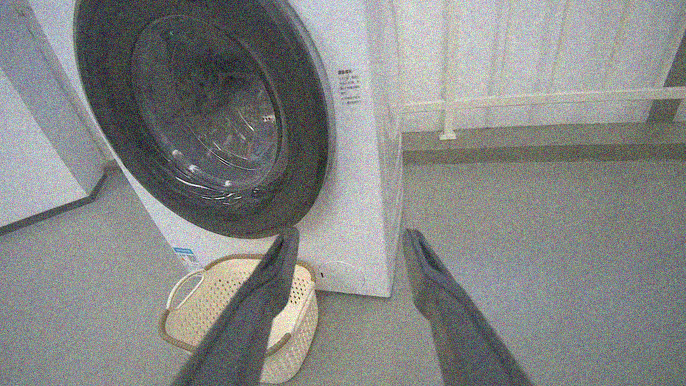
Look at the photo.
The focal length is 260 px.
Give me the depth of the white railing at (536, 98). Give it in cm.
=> 106.0
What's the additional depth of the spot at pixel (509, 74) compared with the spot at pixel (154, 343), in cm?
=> 46.4
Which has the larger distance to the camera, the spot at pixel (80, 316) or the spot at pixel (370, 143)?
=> spot at pixel (80, 316)
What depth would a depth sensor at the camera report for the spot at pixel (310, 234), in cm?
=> 53.3
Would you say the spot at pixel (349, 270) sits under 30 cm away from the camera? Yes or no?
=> no
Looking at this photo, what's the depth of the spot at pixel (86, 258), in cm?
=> 92.9
